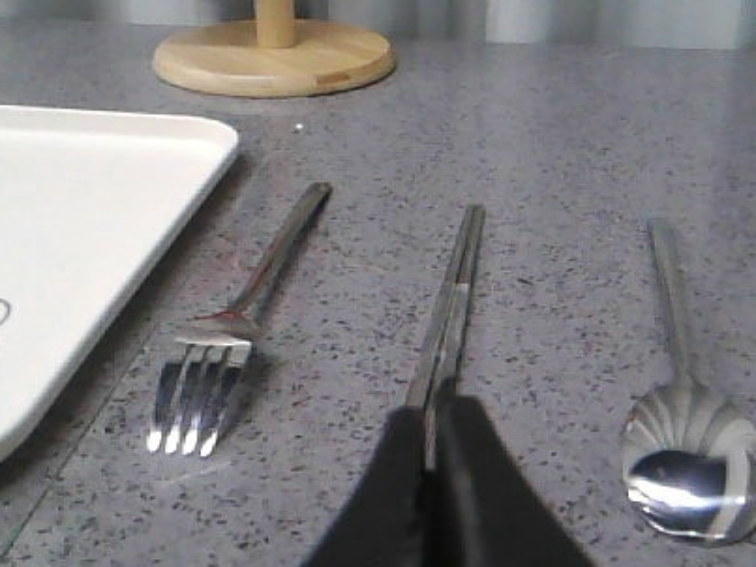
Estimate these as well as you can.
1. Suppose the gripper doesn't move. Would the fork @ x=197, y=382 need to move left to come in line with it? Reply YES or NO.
NO
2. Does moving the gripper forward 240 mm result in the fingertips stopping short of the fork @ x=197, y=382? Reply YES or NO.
NO
